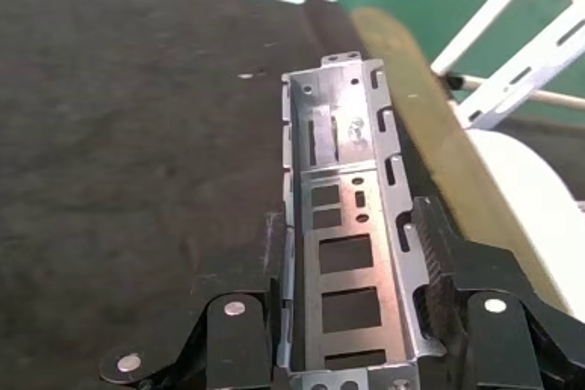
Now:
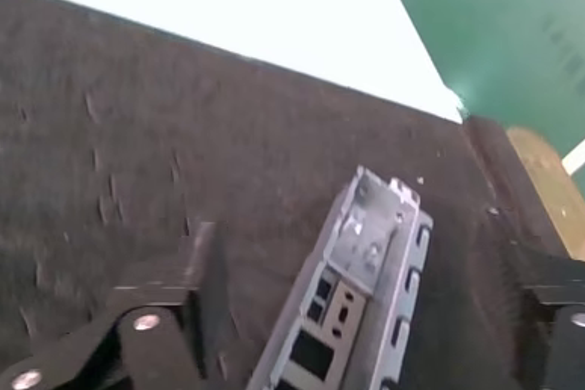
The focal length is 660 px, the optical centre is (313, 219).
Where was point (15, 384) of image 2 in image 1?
on the gripper
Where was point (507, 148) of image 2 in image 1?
[348, 31]
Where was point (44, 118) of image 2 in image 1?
out of view
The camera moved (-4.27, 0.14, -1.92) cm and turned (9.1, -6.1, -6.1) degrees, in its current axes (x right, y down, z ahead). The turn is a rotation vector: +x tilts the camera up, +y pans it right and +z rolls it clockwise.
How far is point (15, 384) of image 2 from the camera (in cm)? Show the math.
Match in image 1: it moves with the camera, so can't triangulate
Estimated depth ~ 10.2 cm
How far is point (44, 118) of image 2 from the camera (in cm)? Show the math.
Match in image 1: out of view, so can't triangulate
Estimated depth ~ 20.1 cm
